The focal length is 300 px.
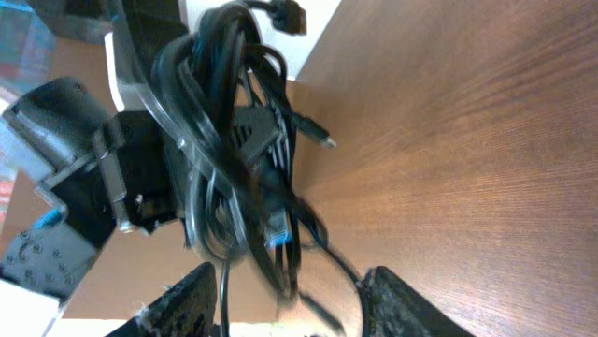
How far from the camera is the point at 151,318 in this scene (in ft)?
0.195

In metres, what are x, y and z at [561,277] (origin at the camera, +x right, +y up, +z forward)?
(0.176, -0.073, 0.200)

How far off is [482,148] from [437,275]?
13.4cm

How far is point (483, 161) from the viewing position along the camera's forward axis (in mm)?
270

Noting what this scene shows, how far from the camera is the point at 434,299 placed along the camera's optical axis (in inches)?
12.17

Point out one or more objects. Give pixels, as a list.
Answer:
- cables (224, 140)

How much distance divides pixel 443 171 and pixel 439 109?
7.0 centimetres

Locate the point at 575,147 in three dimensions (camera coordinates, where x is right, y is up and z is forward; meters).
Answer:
(0.186, 0.013, 0.201)

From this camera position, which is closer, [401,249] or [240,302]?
[401,249]

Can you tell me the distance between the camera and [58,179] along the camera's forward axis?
0.226 m

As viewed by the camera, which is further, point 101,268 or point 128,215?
point 101,268

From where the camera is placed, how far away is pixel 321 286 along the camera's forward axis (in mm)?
609

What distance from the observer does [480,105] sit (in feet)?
0.917

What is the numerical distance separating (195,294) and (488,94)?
11.71 inches

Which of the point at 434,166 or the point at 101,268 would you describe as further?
the point at 101,268

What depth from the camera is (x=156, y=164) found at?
18.3 centimetres

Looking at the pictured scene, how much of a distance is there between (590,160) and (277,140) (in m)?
0.200

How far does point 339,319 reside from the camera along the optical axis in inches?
20.07
